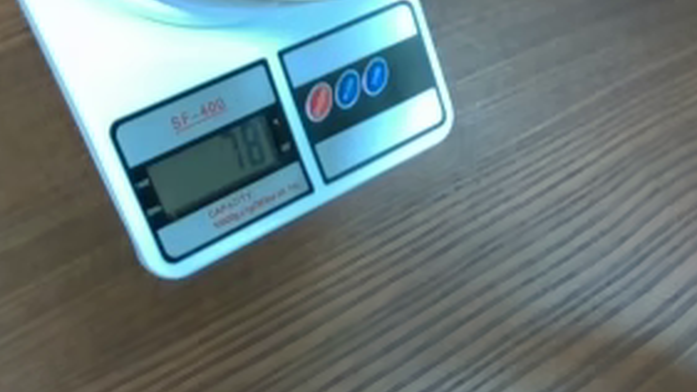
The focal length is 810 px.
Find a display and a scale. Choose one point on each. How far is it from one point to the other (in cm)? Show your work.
Display: pixel (231, 155), depth ~ 30.1 cm
Scale: pixel (254, 107), depth ~ 30.3 cm
Difference in the image plane ~ 2.0 cm
Depth difference = 30.3 - 30.1 = 0.2 cm
Total distance = sqrt(difference in the image plane**2 + depth difference**2) = sqrt(2.0**2 + 0.2**2) = 2.0 cm
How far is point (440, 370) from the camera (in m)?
0.360
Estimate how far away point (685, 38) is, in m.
0.430
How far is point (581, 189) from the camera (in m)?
0.397
